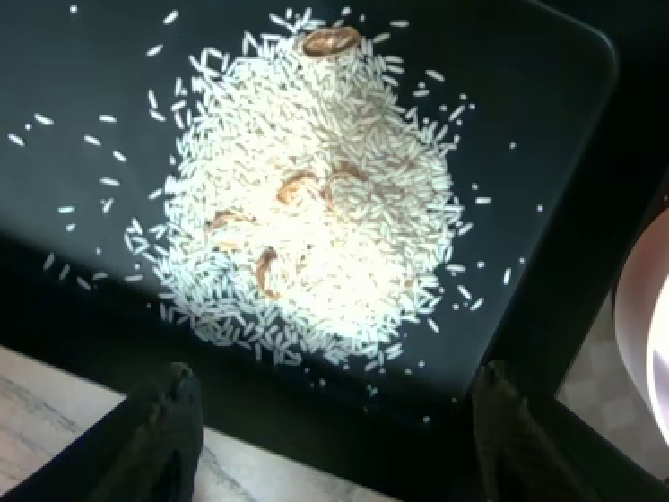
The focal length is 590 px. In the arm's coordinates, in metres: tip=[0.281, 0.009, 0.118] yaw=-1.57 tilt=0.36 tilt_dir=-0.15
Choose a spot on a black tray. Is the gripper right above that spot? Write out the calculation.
Black tray: pixel (565, 34)
Spot straight below the gripper: (312, 246)
Gap right in the image: about 0.093 m
Gap up in the image: about 0.079 m
Image right, in the arm's axes = (cos(yaw), sin(yaw)) = (cos(-1.57), sin(-1.57)) = (0.001, -1.000)
Image up, in the arm's axes = (-sin(yaw), cos(yaw)) = (1.000, 0.001)
Move = gap right * image right + gap up * image up = 0.093 * (0.001, -1.000) + 0.079 * (1.000, 0.001) = (0.079, -0.093) m
Goal = tip + move = (0.281, 0.009) + (0.079, -0.093) = (0.360, -0.084) m
Length of the move = sqrt(0.079^2 + (-0.093)^2) = 0.122 m
Lined up (within 0.02 m)? 0.122 >= 0.02, so no
